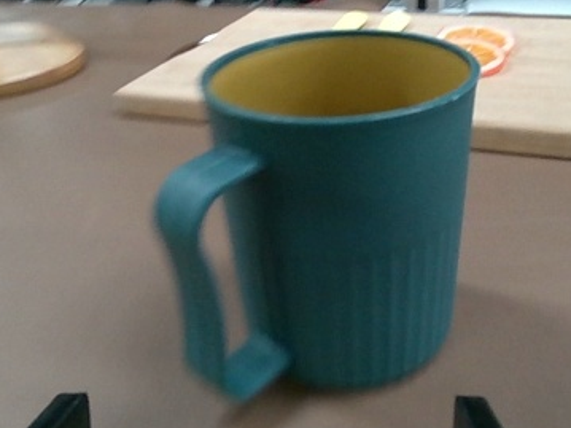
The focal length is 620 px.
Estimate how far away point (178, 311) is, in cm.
23.8
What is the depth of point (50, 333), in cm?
23.1
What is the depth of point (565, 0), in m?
0.688
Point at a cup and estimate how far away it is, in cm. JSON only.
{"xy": [347, 226], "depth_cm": 16.1}
